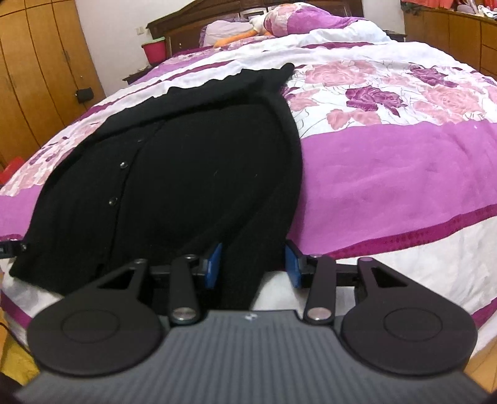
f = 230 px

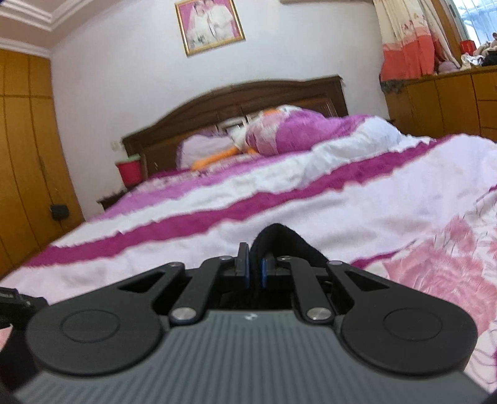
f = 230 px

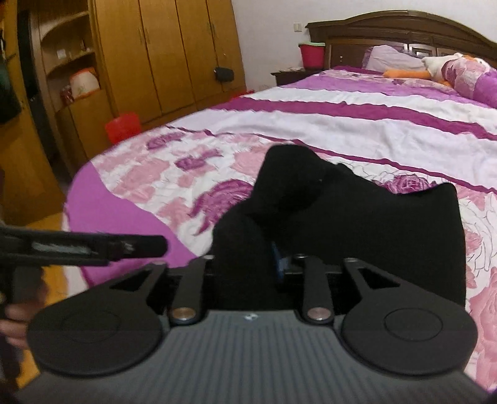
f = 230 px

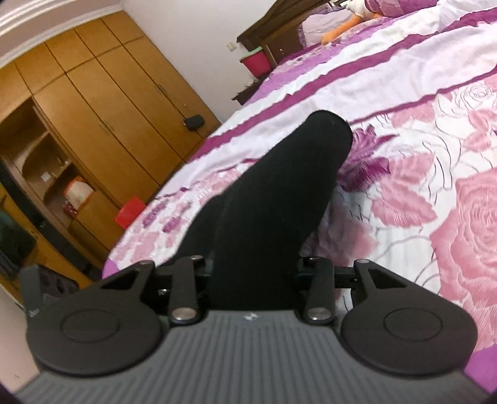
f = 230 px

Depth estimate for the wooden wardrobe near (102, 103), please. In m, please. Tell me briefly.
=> Approximately 1.746 metres.
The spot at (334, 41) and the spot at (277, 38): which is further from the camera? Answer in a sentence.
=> That would be the spot at (277, 38).
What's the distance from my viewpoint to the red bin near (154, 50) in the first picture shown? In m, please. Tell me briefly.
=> Approximately 1.781 metres.
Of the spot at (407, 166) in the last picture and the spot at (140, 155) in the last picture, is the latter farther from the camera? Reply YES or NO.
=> YES
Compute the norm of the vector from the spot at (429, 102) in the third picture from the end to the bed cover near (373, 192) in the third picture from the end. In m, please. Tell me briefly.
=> Around 1.645 metres.
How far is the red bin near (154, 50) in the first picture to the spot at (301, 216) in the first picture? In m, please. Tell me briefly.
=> Around 2.352 metres.
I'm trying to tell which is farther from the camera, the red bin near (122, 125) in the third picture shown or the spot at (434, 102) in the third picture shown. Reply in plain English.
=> The red bin near (122, 125) in the third picture shown, I'd say.
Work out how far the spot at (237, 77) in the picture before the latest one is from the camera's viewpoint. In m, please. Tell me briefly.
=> 2.474 metres or so.
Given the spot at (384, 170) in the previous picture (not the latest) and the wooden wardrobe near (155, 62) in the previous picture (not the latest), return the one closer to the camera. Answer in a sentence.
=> The nearer one is the spot at (384, 170) in the previous picture (not the latest).
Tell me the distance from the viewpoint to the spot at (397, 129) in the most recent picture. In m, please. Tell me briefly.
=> Depth: 0.221 metres.
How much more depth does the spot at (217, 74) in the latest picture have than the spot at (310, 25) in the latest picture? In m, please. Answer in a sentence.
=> The spot at (217, 74) in the latest picture is 0.877 metres farther back.
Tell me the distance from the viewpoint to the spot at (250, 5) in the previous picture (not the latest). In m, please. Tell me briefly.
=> 1.973 metres or so.
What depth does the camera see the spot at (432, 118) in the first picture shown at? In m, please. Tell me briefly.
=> 0.216 metres from the camera.
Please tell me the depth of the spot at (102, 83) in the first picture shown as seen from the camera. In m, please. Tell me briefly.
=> 2.215 metres or so.
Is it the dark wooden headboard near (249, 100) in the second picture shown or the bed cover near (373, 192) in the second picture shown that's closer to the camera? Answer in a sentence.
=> It looks like the bed cover is nearer.
